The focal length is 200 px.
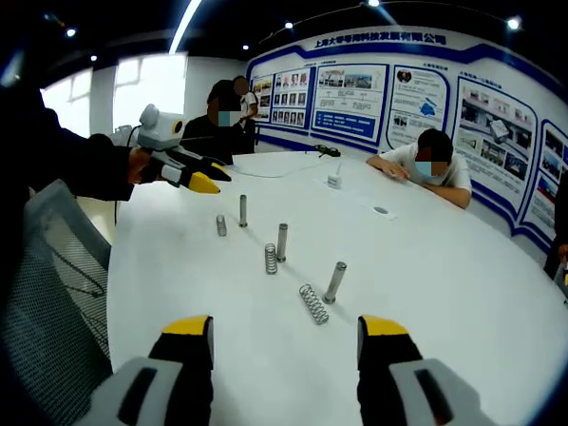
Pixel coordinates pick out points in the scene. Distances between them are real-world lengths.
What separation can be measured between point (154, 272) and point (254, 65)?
4965mm

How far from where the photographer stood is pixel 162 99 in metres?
3.223

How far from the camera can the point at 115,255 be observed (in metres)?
0.236

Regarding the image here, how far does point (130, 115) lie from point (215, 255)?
469.3cm

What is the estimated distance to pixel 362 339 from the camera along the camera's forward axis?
0.263 feet

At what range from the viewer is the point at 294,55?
8.753 ft

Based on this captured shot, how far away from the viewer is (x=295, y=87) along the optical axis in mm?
2884

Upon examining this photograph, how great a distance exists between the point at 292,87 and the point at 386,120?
1.838 meters

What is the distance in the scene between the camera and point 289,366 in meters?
0.144

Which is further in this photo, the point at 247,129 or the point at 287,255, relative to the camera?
the point at 247,129

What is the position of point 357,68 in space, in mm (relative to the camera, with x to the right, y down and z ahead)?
(914, -1841, 1924)

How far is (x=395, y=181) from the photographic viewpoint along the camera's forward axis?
82.3 centimetres

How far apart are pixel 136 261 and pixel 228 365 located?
0.683 feet

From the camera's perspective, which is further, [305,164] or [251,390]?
[305,164]

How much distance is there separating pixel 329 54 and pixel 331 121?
1.073 metres

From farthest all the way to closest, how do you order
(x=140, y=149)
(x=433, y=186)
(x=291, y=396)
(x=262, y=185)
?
1. (x=433, y=186)
2. (x=262, y=185)
3. (x=140, y=149)
4. (x=291, y=396)

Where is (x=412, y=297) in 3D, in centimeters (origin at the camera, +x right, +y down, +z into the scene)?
(18.5, 11.8, 22.5)

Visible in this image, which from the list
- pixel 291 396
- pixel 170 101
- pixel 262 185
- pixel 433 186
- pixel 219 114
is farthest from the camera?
pixel 170 101

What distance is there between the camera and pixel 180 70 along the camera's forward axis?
311.6 centimetres

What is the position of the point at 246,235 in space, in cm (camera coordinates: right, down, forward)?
(-6.3, 3.7, 33.2)

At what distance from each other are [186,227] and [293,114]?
3287 millimetres

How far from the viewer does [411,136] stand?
1.703 m
